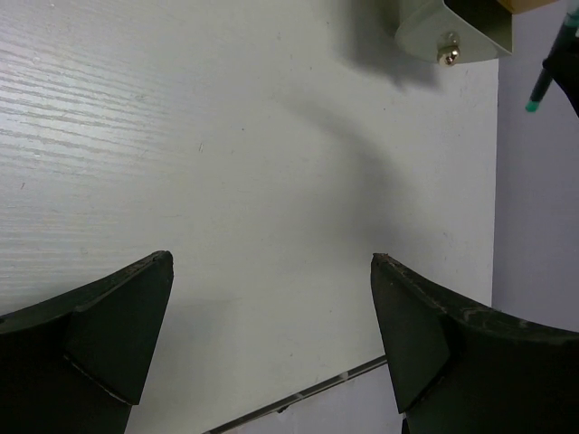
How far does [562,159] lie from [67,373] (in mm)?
819

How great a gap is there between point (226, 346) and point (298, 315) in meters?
0.076

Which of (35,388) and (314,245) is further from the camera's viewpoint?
(314,245)

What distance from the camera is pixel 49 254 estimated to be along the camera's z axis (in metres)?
0.184

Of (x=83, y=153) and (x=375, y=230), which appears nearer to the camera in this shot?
(x=83, y=153)

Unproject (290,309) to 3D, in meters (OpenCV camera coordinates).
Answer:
(0.007, 0.077, 0.308)

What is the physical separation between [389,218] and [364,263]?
69 millimetres

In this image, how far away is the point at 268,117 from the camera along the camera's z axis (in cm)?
28.4

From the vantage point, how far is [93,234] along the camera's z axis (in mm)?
199

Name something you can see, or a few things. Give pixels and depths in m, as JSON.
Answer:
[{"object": "open pale-green drawer", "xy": [430, 27], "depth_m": 0.318}]

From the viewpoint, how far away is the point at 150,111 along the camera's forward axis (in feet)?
0.718

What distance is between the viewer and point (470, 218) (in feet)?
1.960

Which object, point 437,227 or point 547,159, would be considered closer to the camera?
point 437,227

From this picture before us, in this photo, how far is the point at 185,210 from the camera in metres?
0.237

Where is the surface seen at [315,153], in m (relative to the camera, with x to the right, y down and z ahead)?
(0.030, -0.061, 0.324)

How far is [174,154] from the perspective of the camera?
0.231 m

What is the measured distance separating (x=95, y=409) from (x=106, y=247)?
5.12 inches

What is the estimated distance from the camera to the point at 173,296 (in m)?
0.233
